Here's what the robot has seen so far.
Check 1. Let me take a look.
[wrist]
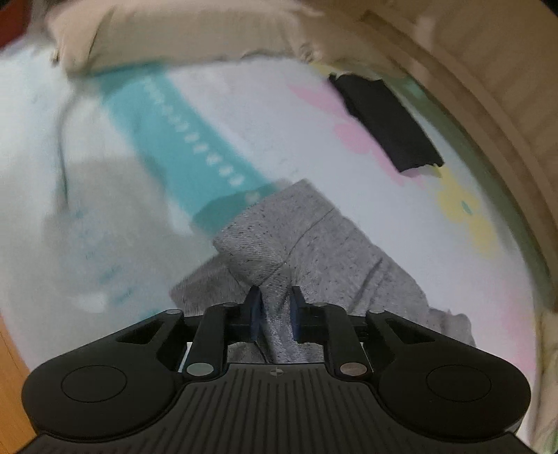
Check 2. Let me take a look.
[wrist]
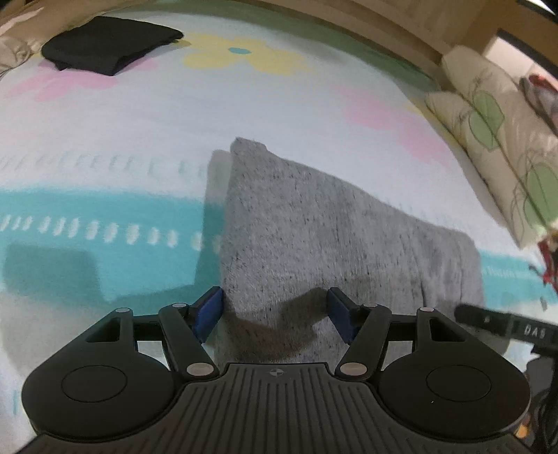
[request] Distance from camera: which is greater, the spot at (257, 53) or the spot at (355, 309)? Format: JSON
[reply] {"result": "spot at (257, 53)"}
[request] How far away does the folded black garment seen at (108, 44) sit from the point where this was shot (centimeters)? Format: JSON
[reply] {"result_cm": 28.4}
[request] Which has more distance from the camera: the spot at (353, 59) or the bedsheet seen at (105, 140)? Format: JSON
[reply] {"result": "spot at (353, 59)"}
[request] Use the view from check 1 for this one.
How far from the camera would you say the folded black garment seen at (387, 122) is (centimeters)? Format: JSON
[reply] {"result_cm": 41.9}
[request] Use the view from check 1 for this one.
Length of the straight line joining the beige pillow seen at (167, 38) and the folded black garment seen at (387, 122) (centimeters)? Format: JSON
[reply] {"result_cm": 40.9}
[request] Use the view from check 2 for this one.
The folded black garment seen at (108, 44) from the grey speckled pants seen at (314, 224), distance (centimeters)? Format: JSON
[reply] {"result_cm": 45.9}
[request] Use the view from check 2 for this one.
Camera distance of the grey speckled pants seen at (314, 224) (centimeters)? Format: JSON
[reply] {"result_cm": 18.0}
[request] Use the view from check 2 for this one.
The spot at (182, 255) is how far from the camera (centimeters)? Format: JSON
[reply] {"result_cm": 17.0}
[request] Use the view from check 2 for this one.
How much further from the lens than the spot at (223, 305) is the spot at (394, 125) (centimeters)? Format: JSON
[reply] {"result_cm": 27.8}
